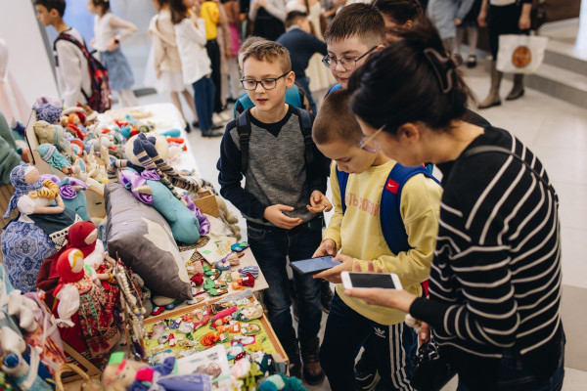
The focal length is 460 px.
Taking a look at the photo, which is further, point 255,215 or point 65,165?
point 65,165

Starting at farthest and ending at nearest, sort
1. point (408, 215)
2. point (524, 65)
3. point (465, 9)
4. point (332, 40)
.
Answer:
1. point (465, 9)
2. point (524, 65)
3. point (332, 40)
4. point (408, 215)

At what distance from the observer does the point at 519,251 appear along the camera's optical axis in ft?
3.18

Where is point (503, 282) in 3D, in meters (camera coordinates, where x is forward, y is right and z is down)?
(0.96, 0.43, 0.18)

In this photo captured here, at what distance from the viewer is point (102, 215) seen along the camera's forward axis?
8.52 feet

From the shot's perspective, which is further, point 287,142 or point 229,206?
point 229,206

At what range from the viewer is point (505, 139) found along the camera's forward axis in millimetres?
1011

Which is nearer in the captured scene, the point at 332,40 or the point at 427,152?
the point at 427,152

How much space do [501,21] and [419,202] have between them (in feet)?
14.7

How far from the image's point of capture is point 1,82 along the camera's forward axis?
345 cm

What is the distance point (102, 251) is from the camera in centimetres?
175

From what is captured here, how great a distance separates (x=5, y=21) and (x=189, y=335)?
5510 millimetres

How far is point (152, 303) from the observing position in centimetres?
188

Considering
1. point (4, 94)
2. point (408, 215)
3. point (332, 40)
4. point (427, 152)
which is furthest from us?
point (4, 94)

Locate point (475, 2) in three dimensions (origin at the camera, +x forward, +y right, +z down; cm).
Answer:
(643, 253, -268)

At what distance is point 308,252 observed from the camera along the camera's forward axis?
2174 millimetres

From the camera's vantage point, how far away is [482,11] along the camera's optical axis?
19.9ft

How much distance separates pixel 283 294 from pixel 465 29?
6.86 metres

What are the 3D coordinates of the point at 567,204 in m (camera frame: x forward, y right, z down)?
(3.52, 2.08, 0.07)

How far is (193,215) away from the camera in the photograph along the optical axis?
2350mm

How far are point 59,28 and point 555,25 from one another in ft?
21.8

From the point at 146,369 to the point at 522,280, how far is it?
97cm

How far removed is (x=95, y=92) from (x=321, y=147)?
375cm
